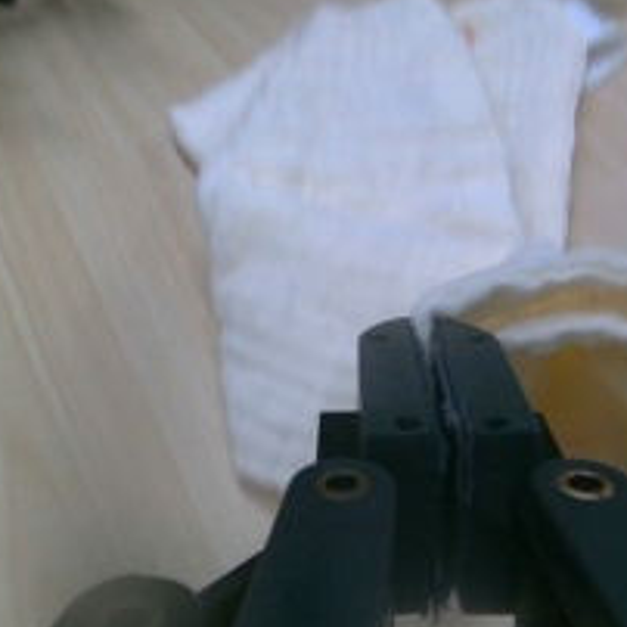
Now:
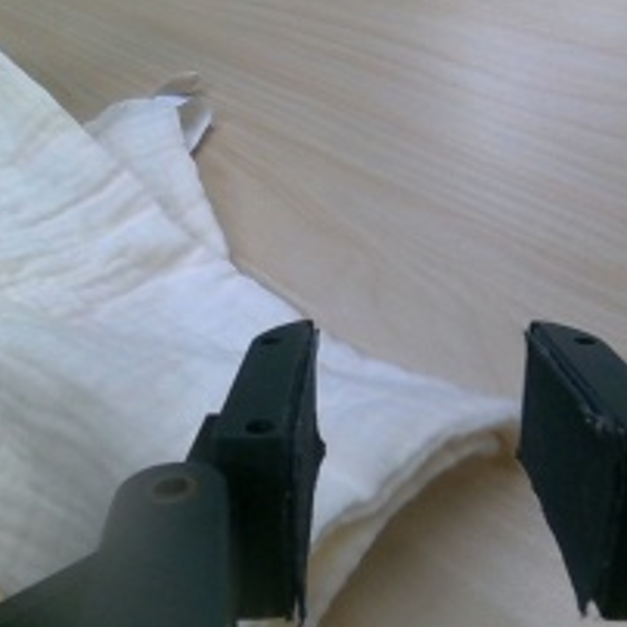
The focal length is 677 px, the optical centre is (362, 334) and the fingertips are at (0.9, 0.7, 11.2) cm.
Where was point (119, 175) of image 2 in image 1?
[485, 127]
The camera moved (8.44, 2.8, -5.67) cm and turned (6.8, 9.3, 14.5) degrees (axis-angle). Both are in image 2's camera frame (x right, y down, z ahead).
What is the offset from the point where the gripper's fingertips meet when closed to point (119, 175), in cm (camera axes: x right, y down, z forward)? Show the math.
In image 1: (485, 127)
Lens distortion: small
Without the rotation = (485, 127) rotated by (-6.8, -9.3, -14.5) degrees = (329, 204)
Parallax in x = 329 − 119 = 210 px
Pixels from centre = 329 − 362 = -33 px
Depth = (focal length × move right − pixels from centre × move ahead) / parallax = (677 × 8.44 − (-33) × (-5.67)) / 210 = (5713.88 − 187.11) / 210 = 5526.77 / 210 = 26.3 cm
Right of the camera = (x − centre x) × depth / focal length = (119 − 362) × 26.3 / 677 = -9.4 cm
Down from the camera = (y − centre y) × depth / focal length = (175 − 334) × 26.3 / 677 = -6.2 cm
Offset = (right, down, depth) − fingertips = (-9.4, -6.2, 26.3) − (0.9, 0.7, 11.2) = (-10.3, -6.9, 15.1) cm
Between the fingers? no
